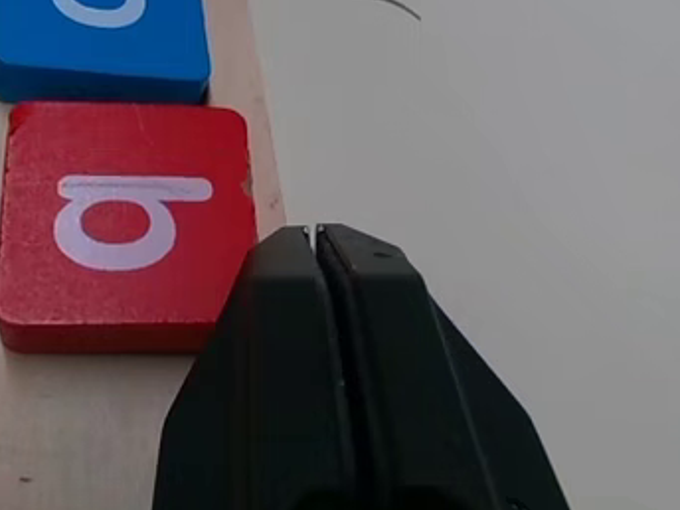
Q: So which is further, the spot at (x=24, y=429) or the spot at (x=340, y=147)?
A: The spot at (x=340, y=147)
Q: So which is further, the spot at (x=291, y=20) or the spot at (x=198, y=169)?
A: The spot at (x=291, y=20)
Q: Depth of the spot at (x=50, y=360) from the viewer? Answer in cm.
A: 9.1 cm
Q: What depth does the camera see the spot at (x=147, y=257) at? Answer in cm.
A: 9.4 cm
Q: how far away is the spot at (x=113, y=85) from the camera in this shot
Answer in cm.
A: 9.4 cm
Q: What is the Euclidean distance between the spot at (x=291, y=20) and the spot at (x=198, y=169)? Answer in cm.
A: 5.0 cm
